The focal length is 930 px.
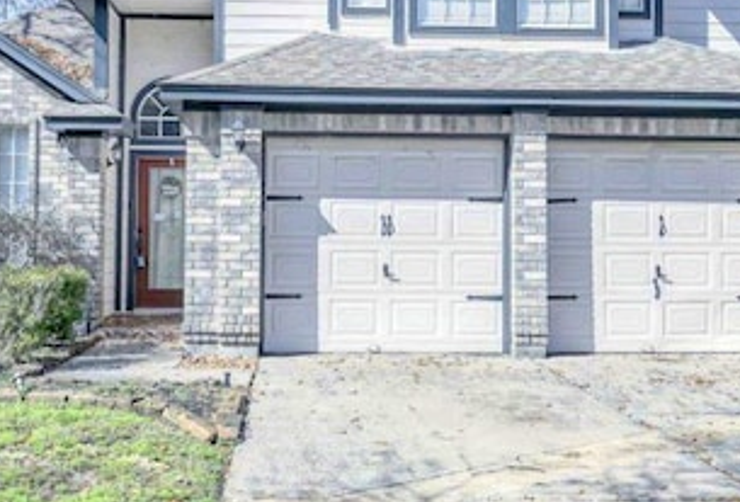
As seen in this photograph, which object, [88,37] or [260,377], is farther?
[88,37]

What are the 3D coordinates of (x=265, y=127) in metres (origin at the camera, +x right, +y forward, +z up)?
(-1.13, 10.04, 1.35)

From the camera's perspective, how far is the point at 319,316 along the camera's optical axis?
10296 mm

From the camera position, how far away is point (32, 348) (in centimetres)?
972

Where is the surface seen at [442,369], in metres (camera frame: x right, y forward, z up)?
(0.73, 9.42, -1.17)

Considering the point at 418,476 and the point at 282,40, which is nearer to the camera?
the point at 418,476

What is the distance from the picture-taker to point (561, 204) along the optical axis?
10.4 meters

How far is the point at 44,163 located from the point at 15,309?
314 cm

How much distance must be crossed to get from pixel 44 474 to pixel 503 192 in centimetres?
611

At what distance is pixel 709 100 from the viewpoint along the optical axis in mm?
9849

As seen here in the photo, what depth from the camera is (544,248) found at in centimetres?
1006

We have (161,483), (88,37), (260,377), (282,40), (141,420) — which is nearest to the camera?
(161,483)

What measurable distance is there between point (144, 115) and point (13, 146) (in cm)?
219

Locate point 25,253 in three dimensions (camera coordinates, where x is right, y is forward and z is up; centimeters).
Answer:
(-417, 1140, -1)

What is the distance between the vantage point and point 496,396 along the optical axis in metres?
8.16

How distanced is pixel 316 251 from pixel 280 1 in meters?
3.53

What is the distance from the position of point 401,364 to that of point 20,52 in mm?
6511

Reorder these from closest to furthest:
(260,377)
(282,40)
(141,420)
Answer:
(141,420), (260,377), (282,40)

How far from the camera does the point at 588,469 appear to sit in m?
5.97

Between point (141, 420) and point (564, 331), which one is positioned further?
point (564, 331)

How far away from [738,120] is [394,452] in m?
6.13

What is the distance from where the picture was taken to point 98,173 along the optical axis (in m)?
11.9

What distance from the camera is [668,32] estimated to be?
12.1 meters
